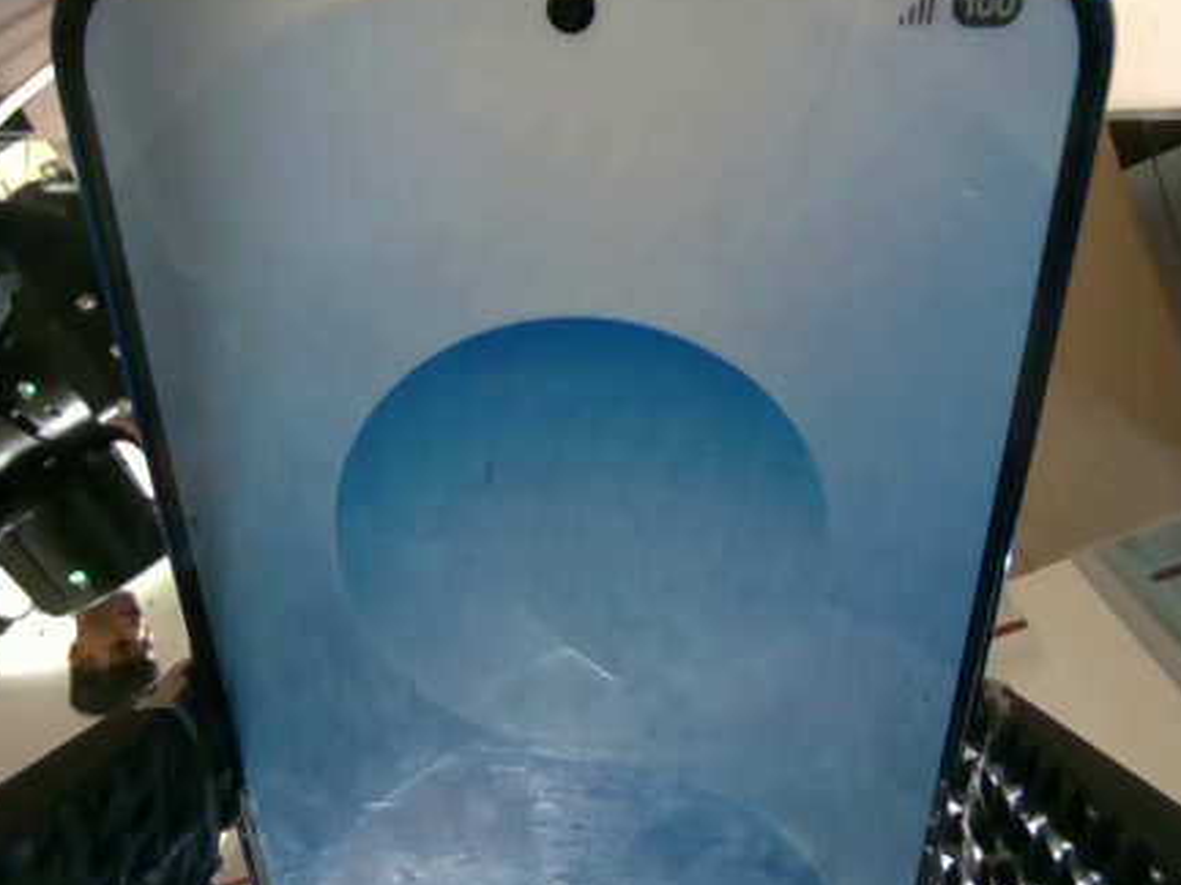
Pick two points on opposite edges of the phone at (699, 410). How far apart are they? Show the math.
True span ≈ 7.4 cm
Edges: (140, 417), (1036, 406)
Apparent span = √((1036 − 140)² + (417 − 406)²) = 896 px
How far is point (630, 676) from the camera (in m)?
0.081
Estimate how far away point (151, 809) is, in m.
0.077
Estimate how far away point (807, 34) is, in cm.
6.1
